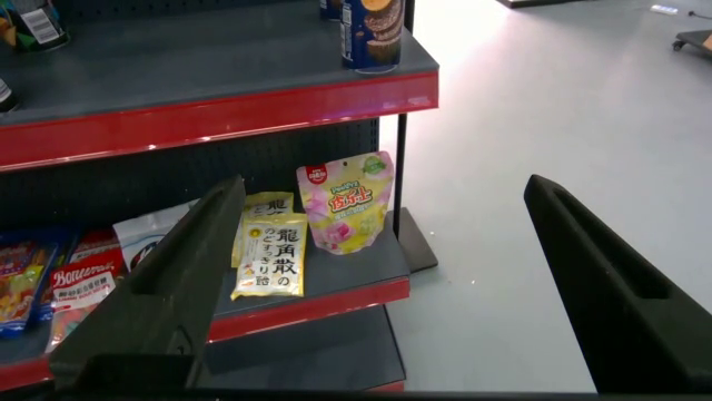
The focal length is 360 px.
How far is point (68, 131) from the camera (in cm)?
34.8
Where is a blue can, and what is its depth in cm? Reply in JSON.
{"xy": [372, 17], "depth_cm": 35.4}
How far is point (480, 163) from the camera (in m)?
1.776
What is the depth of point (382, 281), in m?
0.706
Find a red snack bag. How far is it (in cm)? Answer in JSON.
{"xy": [85, 280], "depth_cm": 66.4}
